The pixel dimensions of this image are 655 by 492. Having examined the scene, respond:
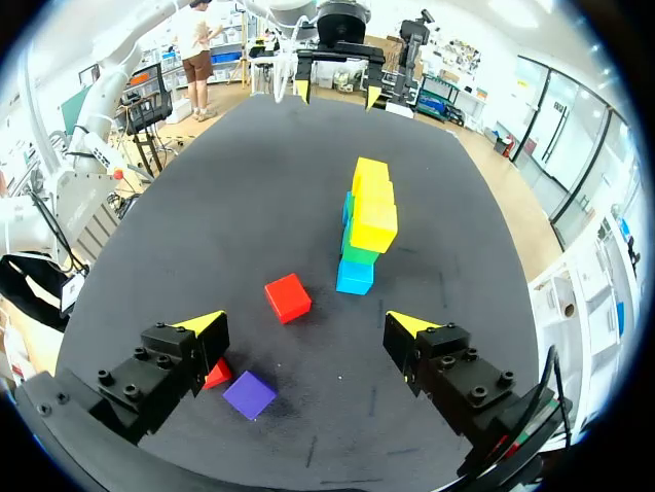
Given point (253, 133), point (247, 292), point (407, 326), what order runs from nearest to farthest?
point (407, 326) < point (247, 292) < point (253, 133)

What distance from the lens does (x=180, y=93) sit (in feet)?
8.74

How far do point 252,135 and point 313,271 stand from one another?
1.066ft

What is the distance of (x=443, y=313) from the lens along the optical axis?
21.2cm

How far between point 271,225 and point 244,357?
0.15m

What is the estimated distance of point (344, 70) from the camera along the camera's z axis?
2.85m

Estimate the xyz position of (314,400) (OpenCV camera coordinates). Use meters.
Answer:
(-0.009, 0.133, 0.152)

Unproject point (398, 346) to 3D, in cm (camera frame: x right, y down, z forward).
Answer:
(3.3, 4.6, 8.8)

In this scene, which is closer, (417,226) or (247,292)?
(247,292)

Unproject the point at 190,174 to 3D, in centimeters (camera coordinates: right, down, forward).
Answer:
(-22.8, -11.9, 29.9)

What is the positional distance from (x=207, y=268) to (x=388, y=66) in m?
3.75

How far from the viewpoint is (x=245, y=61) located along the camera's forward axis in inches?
100.94

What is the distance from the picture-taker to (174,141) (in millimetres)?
1717

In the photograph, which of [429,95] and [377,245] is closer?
[377,245]

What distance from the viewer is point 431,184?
0.35 meters

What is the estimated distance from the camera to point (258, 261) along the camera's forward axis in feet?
0.74

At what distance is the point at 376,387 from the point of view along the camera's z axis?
164 millimetres

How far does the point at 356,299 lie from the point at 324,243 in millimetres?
74

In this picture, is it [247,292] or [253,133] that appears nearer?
[247,292]

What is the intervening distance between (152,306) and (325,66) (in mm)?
4127

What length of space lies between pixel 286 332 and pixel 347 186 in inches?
8.69

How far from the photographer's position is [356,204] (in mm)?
189

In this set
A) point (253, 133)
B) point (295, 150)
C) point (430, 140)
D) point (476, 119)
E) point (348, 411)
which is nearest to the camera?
point (348, 411)
